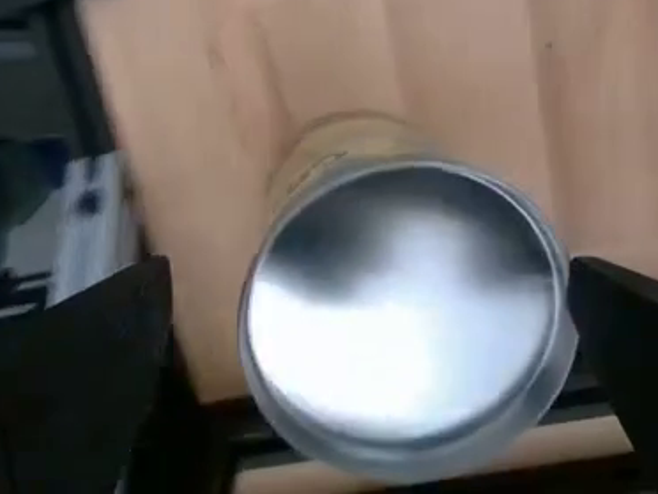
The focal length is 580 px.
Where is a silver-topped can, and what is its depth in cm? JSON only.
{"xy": [400, 308], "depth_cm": 11.6}
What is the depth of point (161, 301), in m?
0.105
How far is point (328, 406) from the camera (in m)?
0.121
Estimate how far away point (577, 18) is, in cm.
18.8
